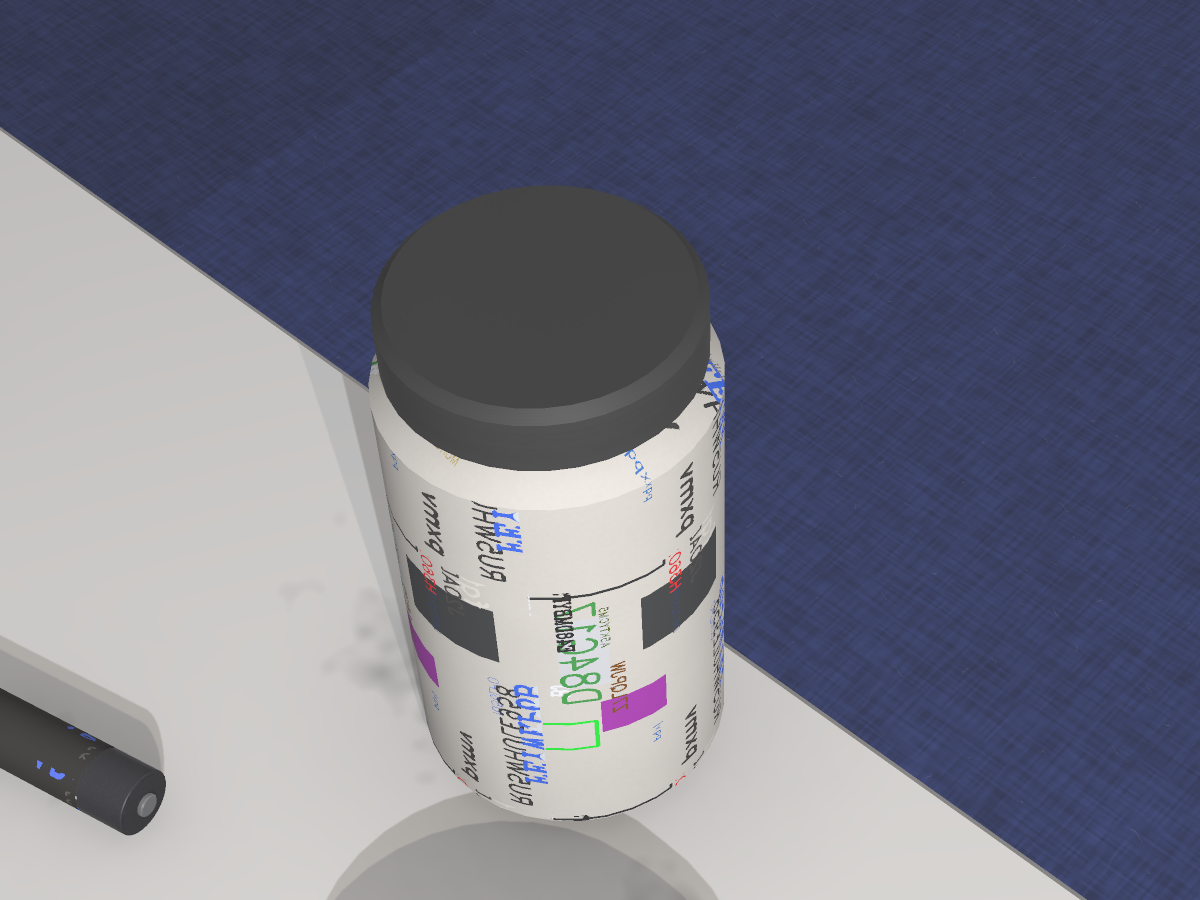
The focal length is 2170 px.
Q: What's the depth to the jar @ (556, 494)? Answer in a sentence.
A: From the viewpoint of this photo, the jar @ (556, 494) is 0.359 meters away.
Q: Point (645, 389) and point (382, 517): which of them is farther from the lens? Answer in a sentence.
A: Given point (645, 389) and point (382, 517), the farther one from the lens is point (382, 517).
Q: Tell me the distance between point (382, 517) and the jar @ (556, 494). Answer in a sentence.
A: distance from point (382, 517) to the jar @ (556, 494) is roughly 0.141 meters
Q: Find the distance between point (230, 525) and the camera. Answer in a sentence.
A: The distance from the camera to point (230, 525) is 0.494 meters.
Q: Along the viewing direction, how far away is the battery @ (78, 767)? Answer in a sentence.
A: Seen from the camera, the battery @ (78, 767) lies at a depth of 0.435 meters.
